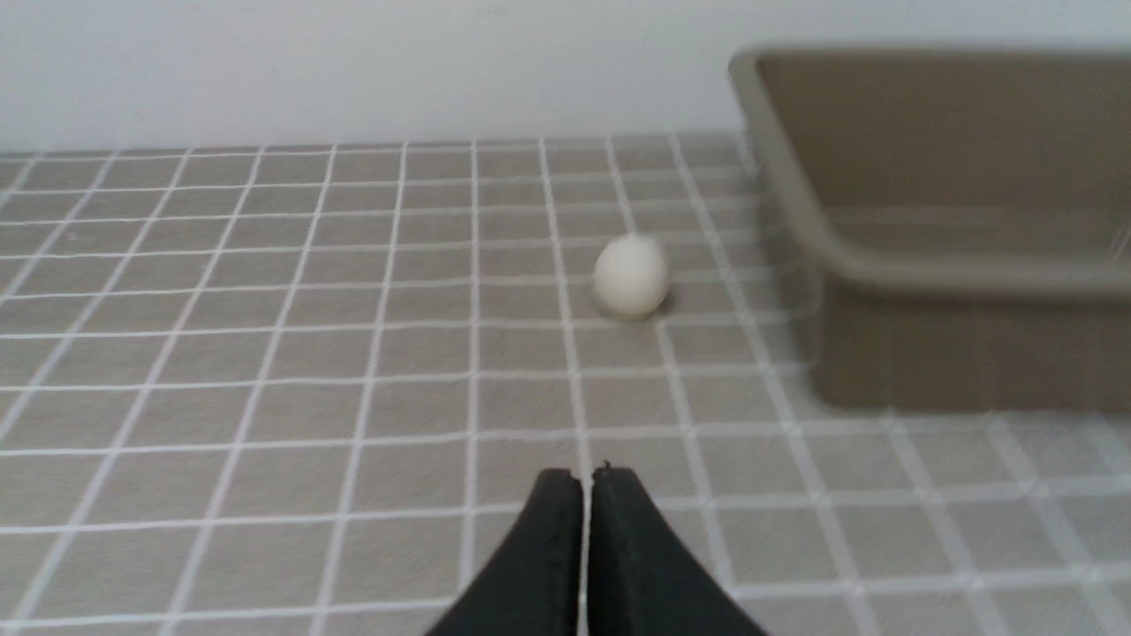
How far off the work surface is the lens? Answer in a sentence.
The camera is at 24.9 centimeters.
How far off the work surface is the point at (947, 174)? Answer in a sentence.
It's 3.9 centimeters up.
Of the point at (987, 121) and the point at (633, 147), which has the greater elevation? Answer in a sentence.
It's the point at (987, 121).
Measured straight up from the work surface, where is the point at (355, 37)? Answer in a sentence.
It's 7.3 centimeters up.
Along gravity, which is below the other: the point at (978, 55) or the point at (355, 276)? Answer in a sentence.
The point at (355, 276) is lower.
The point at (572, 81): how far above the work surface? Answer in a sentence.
It's 4.6 centimeters up.
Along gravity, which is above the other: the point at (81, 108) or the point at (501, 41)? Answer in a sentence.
The point at (501, 41) is higher.
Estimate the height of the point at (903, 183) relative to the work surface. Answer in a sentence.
Its height is 3.2 centimeters.
